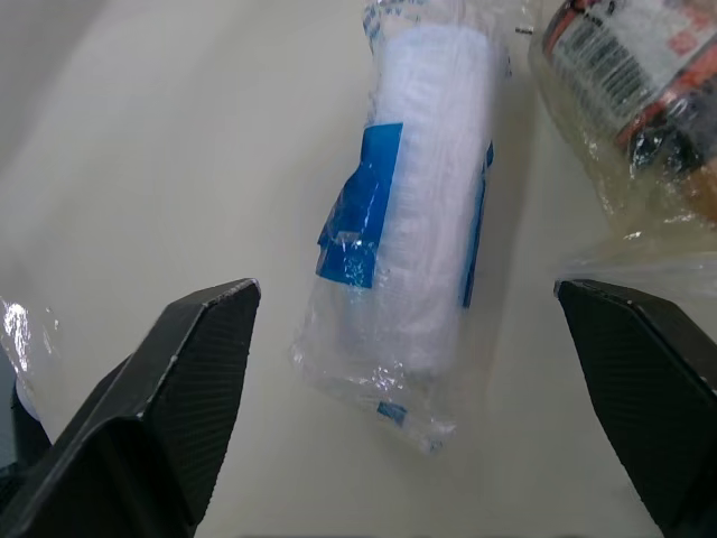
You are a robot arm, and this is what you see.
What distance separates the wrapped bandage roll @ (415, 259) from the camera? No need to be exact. About 10 cm
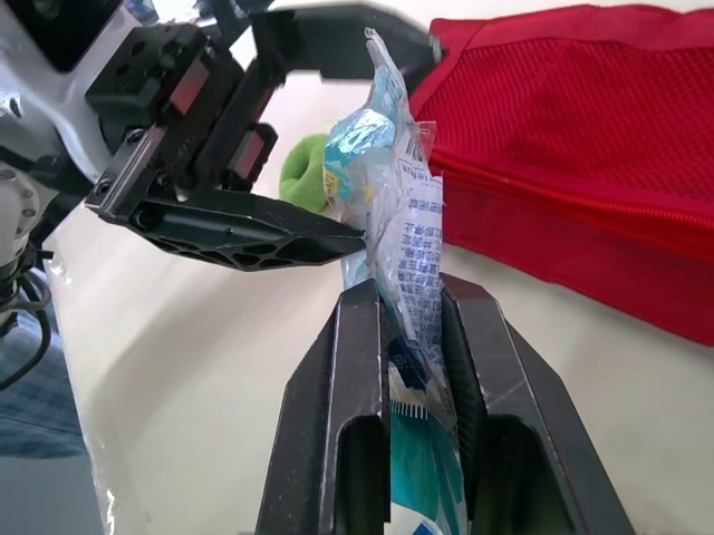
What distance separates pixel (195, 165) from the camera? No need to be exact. About 15 cm
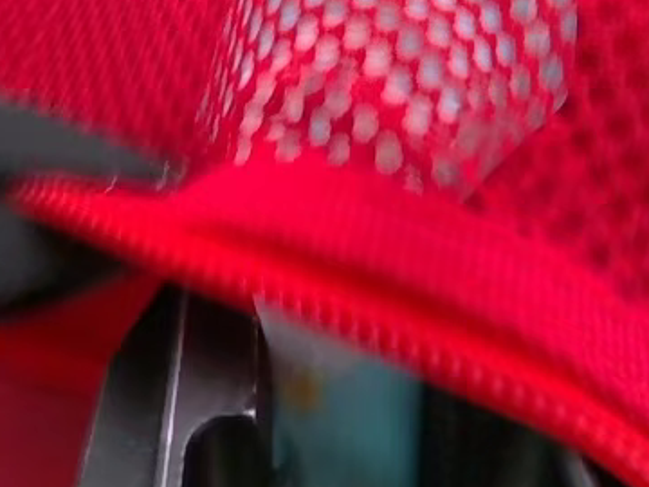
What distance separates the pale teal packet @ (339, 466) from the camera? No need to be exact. About 7 cm
